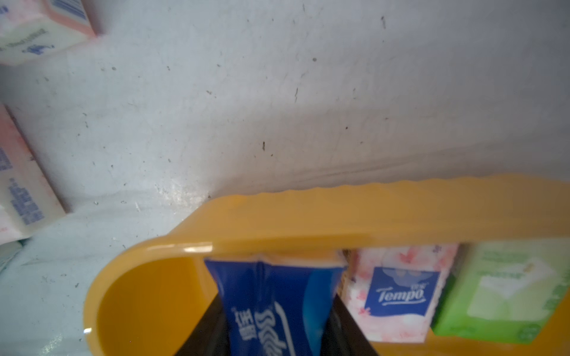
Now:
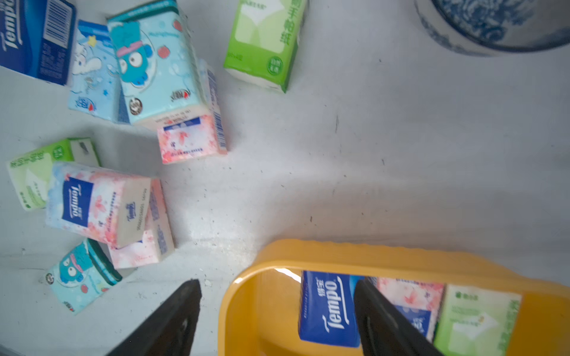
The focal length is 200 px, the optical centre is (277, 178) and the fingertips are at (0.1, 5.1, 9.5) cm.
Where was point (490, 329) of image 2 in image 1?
[540, 281]
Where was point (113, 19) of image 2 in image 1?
out of view
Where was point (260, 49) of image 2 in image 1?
out of view
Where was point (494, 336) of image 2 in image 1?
[542, 291]
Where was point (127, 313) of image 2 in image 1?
[38, 301]
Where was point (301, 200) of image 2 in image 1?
[245, 116]
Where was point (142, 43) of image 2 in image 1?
out of view
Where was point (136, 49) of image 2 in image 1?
out of view
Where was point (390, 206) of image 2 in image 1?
[391, 113]
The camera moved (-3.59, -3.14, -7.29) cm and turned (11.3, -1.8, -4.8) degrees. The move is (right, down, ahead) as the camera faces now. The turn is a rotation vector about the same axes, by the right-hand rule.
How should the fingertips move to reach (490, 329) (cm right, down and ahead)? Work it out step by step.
Same point in image 1: (540, 281)
Lens distortion: small
Corrected for the turn = (540, 281) rotated by (-11.3, 1.8, 4.8) degrees = (588, 373)
Shift in x = 588 - 490 = 98 px
Pixels from centre = 588 - 277 = 311 px
Depth = (focal length * move right - pixels from centre * move ahead) / shift = (200 * (-3.59) - 311 * (-7.29)) / 98 = (-718 - (-2267.19)) / 98 = 1549.19 / 98 = 15.8 cm
Right of the camera: about 16.9 cm
Down from the camera: about 11.2 cm
From the fingertips = (right, down, depth) - fingertips = (16.9, 11.2, 15.8) - (0.1, 5.1, 9.5) = (16.8, 6.1, 6.3) cm
Between the fingers? no
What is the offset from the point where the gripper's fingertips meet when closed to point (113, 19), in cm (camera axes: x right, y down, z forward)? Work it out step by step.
Same point in image 1: out of view, so can't triangulate
Depth by eye: about 14.0 cm
Right of the camera: about -11.5 cm
Down from the camera: about -10.4 cm
From the fingertips = (right, down, depth) - fingertips = (-11.5, -10.4, 14.0) - (0.1, 5.1, 9.5) = (-11.6, -15.5, 4.5) cm
Between the fingers? no
